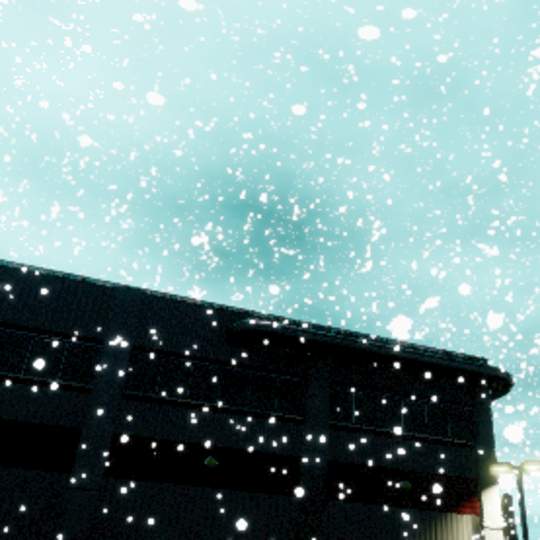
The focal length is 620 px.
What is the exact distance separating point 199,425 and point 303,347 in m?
4.91

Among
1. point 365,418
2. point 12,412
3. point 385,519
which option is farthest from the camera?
point 365,418

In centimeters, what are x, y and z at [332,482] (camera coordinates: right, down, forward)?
(257, 837, 2424)

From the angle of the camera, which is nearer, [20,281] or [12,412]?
[12,412]

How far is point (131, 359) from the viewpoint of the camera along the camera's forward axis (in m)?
24.3

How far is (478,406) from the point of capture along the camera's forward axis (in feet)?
90.1

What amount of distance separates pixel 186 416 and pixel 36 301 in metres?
6.91

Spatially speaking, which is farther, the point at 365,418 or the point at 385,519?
the point at 365,418

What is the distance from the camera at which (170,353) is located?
81.1ft

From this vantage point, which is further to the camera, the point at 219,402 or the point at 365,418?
the point at 365,418

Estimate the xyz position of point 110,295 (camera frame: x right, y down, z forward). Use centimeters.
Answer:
(-593, 110, 2510)

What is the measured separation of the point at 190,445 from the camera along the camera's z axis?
2338 cm

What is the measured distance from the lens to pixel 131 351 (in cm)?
2432

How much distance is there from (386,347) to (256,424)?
6.28m

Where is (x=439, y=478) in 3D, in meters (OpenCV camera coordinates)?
(7.22, 8.88, 25.57)

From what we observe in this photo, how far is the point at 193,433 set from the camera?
23.6m

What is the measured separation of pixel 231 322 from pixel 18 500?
9468 millimetres

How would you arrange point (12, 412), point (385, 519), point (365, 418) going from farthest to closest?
point (365, 418), point (385, 519), point (12, 412)

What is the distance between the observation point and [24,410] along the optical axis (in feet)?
73.5

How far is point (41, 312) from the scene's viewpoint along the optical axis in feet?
78.9

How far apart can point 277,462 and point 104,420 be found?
6.49 meters

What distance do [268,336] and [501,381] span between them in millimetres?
11059

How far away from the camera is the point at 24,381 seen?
74.9ft
